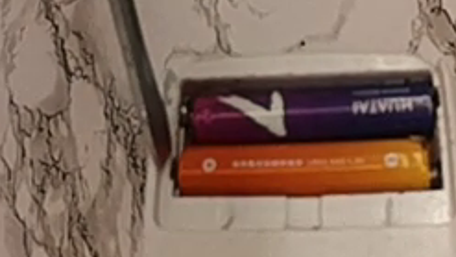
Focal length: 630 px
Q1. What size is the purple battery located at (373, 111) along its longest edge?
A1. 43 mm

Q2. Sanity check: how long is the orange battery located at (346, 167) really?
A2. 42 mm

